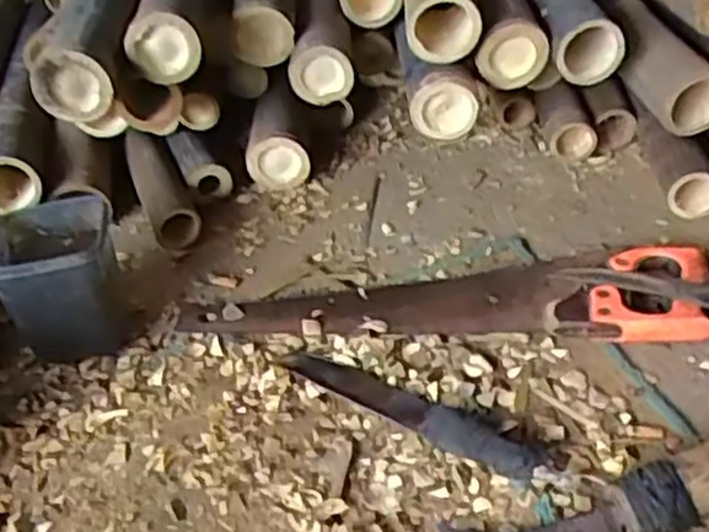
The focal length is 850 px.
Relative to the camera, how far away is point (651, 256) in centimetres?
82.0

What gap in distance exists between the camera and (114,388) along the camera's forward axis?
76.6 centimetres

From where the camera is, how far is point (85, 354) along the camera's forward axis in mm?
809

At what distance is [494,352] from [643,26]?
0.427 meters

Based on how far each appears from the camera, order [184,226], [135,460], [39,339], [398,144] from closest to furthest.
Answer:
[135,460] < [39,339] < [184,226] < [398,144]

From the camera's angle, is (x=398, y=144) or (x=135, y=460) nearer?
(x=135, y=460)

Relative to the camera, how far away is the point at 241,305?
84.0 cm

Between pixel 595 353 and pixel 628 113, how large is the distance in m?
0.347

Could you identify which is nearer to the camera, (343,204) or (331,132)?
(343,204)

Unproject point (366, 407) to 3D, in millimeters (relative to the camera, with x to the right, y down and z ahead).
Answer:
(11, 122, 730)

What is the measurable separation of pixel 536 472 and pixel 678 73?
1.466 ft

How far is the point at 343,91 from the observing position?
37.13 inches

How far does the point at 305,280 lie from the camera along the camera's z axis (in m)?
0.876

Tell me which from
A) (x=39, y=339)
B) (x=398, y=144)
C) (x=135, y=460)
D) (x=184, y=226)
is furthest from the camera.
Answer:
(x=398, y=144)

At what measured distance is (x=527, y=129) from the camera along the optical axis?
1023 millimetres

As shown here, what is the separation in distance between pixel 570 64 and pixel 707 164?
17.2cm

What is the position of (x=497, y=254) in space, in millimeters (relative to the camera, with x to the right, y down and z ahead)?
(147, -11, 877)

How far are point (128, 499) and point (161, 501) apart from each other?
0.092ft

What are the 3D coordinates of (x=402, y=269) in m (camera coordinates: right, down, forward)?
(0.050, 0.004, 0.879)

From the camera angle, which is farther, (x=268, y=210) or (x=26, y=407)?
(x=268, y=210)

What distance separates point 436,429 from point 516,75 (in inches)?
16.16

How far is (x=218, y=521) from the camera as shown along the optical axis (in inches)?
26.01

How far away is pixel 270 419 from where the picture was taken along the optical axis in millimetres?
730
